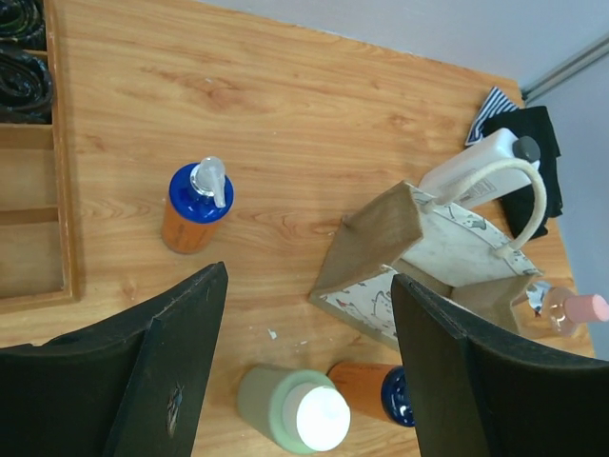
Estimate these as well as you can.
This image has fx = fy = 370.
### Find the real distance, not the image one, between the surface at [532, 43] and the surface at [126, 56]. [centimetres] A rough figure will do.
72 centimetres

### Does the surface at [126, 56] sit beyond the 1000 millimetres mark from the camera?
No

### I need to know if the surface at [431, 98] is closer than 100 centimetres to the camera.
Yes

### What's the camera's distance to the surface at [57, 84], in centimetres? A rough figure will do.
38 centimetres

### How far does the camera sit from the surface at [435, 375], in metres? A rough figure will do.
0.10 metres

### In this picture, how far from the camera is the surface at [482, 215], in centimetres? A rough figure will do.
66 centimetres

